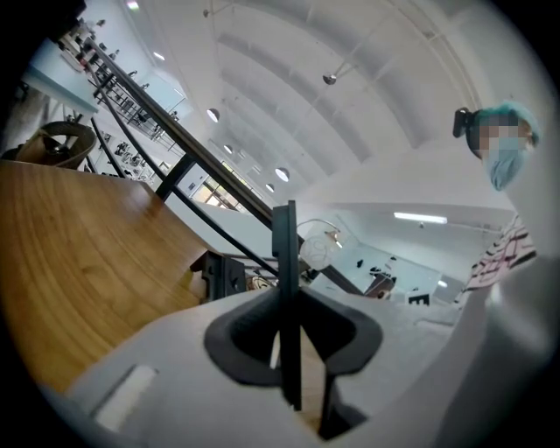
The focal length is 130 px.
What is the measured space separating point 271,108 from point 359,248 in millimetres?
5433

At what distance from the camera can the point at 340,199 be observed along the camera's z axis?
290.6cm

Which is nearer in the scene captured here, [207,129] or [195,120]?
[195,120]

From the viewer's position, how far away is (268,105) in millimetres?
3462

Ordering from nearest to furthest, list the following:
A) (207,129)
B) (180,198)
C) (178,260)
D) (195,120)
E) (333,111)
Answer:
(178,260), (180,198), (333,111), (195,120), (207,129)

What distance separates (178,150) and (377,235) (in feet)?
26.24

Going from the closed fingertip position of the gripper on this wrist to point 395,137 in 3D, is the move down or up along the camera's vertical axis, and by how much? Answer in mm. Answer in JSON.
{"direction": "up", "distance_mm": 1808}

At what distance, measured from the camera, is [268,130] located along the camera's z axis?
4577mm

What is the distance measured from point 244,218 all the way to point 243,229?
0.19 meters

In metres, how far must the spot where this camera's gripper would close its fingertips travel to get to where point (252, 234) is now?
2.12

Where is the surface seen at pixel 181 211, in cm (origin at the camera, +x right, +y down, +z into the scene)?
(-138.6, -16.0, 151.8)

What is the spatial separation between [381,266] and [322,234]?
11.786ft

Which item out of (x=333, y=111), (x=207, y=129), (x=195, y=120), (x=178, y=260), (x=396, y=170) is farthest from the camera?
(x=207, y=129)

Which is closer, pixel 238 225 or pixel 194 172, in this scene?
pixel 238 225

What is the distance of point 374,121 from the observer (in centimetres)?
199.6

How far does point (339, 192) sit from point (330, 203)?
14.95 inches

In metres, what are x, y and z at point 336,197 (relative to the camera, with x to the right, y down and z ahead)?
(1.305, -0.653, 3.175)

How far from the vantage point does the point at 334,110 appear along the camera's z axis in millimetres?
2428

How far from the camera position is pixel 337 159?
12.344 ft

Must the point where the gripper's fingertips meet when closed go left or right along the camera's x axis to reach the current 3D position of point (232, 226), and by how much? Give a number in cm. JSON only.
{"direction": "left", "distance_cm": 81.7}

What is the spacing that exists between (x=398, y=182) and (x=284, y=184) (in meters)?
4.95

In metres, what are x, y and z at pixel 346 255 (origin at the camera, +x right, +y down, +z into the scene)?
(2.013, 1.047, 4.049)

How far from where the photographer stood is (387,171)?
203.8 cm

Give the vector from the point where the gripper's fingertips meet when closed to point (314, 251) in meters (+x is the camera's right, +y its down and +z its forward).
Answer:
(0.102, 0.051, 0.364)

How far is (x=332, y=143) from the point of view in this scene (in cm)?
333.1

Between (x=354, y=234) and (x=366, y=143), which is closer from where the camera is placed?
(x=366, y=143)

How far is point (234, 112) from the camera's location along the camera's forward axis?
443.7 centimetres
